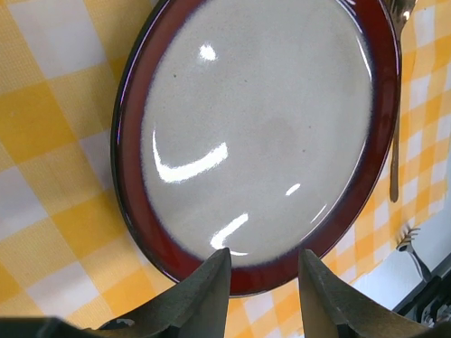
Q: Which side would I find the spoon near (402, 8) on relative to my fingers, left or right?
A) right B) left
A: A) right
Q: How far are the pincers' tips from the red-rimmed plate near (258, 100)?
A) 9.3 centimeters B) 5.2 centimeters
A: A) 9.3 centimeters
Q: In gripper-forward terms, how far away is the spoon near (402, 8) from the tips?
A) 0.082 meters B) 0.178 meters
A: B) 0.178 meters
